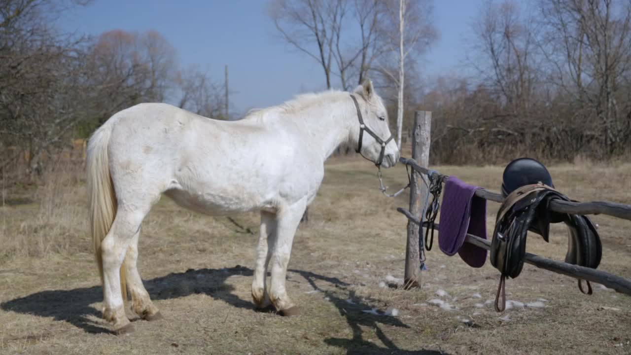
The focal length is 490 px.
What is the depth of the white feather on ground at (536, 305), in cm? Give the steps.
Endpoints: (525, 305), (545, 304)
Physical size: about 17.4 cm
Size in the image = sqrt((545 - 525)^2 + (305 - 304)^2) = 20 px
Distance = focal length * physical size / size in the image = 490 * 17.4 / 20 = 426.3 cm
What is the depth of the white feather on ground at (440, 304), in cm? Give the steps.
Endpoints: (430, 299), (453, 309)
Physical size: about 23.5 cm
Size in the image = sqrt((453 - 430)^2 + (309 - 299)^2) = 25 px
Distance = focal length * physical size / size in the image = 490 * 23.5 / 25 = 460.6 cm
